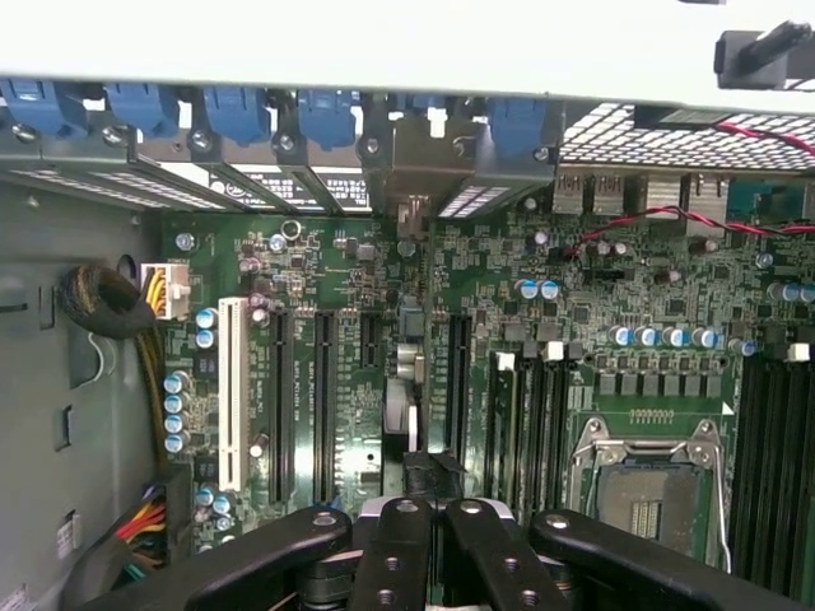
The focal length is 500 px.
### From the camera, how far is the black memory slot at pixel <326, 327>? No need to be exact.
229 millimeters

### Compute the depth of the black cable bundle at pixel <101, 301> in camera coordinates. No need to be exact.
169 millimeters

